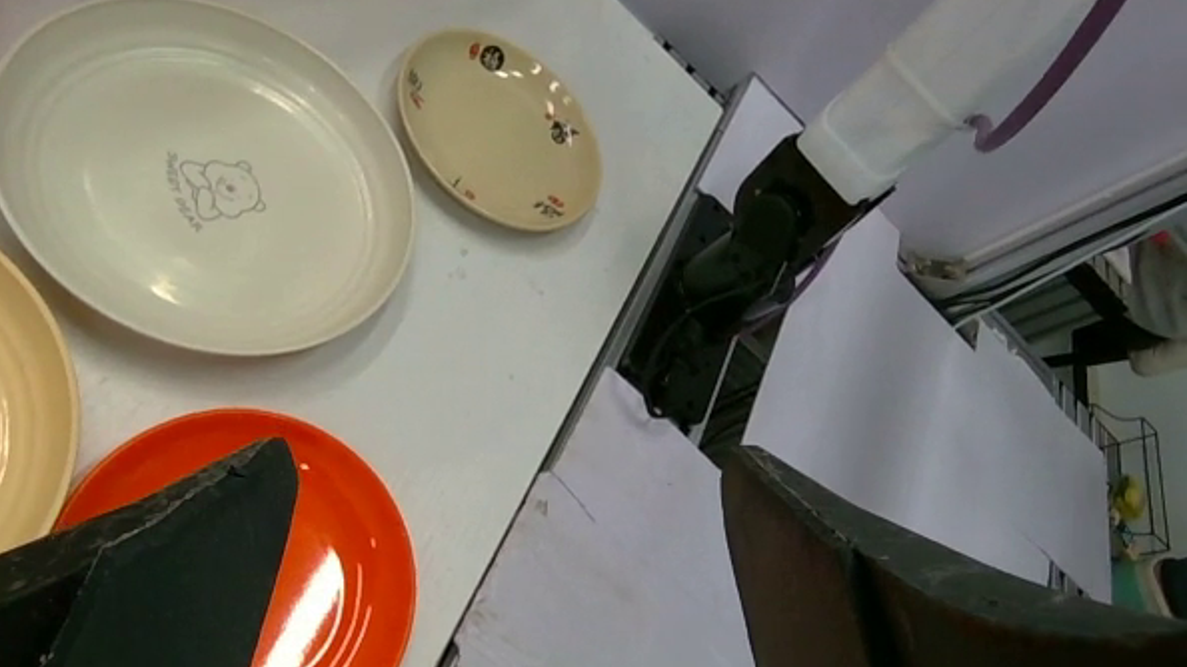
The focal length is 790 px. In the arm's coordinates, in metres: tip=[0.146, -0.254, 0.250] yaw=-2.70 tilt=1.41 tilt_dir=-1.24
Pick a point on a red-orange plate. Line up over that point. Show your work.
Red-orange plate: pixel (306, 626)
Going straight down, the gripper lands at: (213, 635)
Gap right in the picture: about 0.037 m
Gap up in the picture: about 0.007 m
Picture right, in the arm's axes = (cos(yaw), sin(yaw)) = (cos(-2.70), sin(-2.70)) = (-0.904, -0.427)
Picture up, in the arm's axes = (-sin(yaw), cos(yaw)) = (0.427, -0.904)
Move = gap right * picture right + gap up * picture up = 0.037 * (-0.904, -0.427) + 0.007 * (0.427, -0.904) = (-0.030, -0.022) m
New position = tip + move = (0.146, -0.254) + (-0.030, -0.022) = (0.116, -0.276) m
Length of the move = sqrt((-0.030)^2 + (-0.022)^2) = 0.037 m
Lined up before moving (within 0.02 m)? 0.037 >= 0.02, so no
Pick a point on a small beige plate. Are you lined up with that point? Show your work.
Small beige plate: pixel (502, 126)
Going straight down, the gripper lands at: (213, 635)
Gap right in the picture: about 0.121 m
Gap up in the picture: about 0.337 m
Picture right, in the arm's axes = (cos(yaw), sin(yaw)) = (cos(-2.70), sin(-2.70)) = (-0.904, -0.427)
Picture up, in the arm's axes = (-sin(yaw), cos(yaw)) = (0.427, -0.904)
Move = gap right * picture right + gap up * picture up = 0.121 * (-0.904, -0.427) + 0.337 * (0.427, -0.904) = (0.035, -0.356) m
New position = tip + move = (0.146, -0.254) + (0.035, -0.356) = (0.181, -0.610) m
Length of the move = sqrt(0.035^2 + (-0.356)^2) = 0.358 m
Lined up (within 0.02 m)? 0.358 >= 0.02, so no
